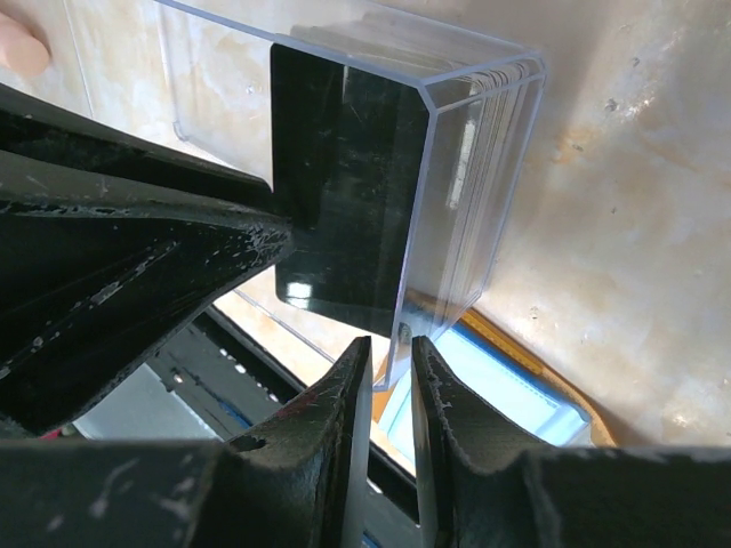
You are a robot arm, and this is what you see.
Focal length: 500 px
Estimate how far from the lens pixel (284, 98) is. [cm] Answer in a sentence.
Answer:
From where the picture was taken, pixel (284, 98) is about 13.4 cm away.
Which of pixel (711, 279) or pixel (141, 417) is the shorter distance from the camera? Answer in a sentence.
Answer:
Measured from the camera, the closer of pixel (711, 279) and pixel (141, 417) is pixel (711, 279).
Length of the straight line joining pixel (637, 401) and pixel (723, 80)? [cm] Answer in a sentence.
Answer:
The distance from pixel (637, 401) to pixel (723, 80) is 10.6 cm.
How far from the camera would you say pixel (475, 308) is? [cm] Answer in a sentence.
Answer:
From where the picture was taken, pixel (475, 308) is about 19.5 cm away.
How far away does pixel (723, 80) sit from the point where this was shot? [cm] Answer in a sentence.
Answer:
Pixel (723, 80) is at a depth of 11.2 cm.
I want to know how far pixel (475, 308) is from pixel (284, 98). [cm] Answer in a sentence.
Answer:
Between pixel (475, 308) and pixel (284, 98), the distance is 10.8 cm.
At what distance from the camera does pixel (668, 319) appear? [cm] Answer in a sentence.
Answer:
From where the picture was taken, pixel (668, 319) is about 14.5 cm away.
